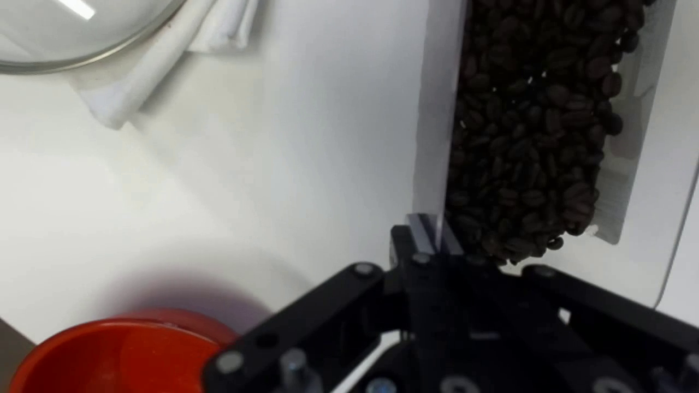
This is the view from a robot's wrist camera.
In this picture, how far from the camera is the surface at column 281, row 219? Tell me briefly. Around 25.9 cm.
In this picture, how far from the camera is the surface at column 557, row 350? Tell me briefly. Around 8.5 cm.
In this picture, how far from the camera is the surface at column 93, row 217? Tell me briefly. Around 25.4 cm.
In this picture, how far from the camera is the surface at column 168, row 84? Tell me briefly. Around 22.2 cm.
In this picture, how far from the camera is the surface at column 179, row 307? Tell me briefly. Around 28.3 cm.
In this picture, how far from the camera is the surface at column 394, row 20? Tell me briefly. Around 21.5 cm.
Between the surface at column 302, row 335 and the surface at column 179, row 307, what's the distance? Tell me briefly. 22.4 cm or so.
